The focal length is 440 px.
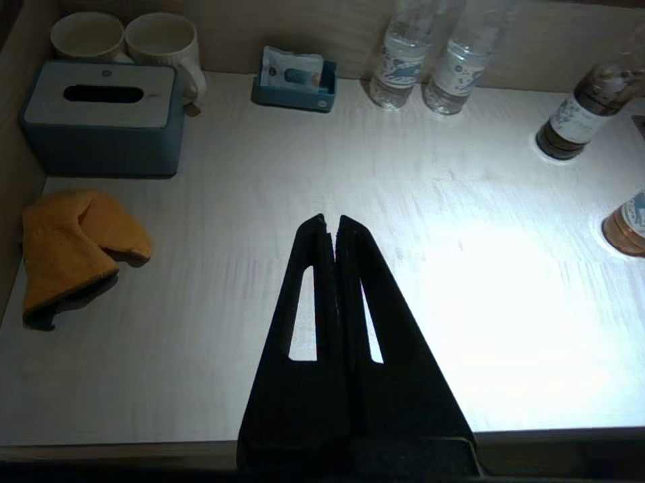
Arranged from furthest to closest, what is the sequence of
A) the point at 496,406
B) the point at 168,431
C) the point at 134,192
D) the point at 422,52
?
the point at 422,52 → the point at 134,192 → the point at 496,406 → the point at 168,431

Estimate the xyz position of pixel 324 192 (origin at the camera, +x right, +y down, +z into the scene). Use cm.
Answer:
(0.1, -6.5, 58.3)

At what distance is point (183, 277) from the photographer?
1.604 ft

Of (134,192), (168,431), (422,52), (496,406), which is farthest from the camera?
(422,52)

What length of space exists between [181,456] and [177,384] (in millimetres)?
69

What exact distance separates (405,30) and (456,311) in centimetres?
37.1

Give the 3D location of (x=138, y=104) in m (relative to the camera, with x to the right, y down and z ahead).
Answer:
(-0.213, -0.159, 0.490)

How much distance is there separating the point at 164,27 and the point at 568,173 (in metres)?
0.613

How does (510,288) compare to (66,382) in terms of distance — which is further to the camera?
(510,288)

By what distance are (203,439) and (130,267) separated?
0.208m

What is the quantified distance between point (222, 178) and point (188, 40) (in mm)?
190

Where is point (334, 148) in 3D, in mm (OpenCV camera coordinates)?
(17, -133, 626)

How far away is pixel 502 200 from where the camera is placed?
0.626m

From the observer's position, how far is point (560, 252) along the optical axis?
23.39 inches

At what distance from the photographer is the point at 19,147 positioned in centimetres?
46.0

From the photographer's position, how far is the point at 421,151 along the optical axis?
649 millimetres

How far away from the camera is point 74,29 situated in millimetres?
536

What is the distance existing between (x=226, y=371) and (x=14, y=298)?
24.5cm

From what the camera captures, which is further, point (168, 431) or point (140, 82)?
point (140, 82)

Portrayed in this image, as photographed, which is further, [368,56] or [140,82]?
[368,56]

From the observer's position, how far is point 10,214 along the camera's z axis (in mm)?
445

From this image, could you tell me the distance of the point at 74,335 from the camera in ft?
1.435

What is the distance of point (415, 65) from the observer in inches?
24.55
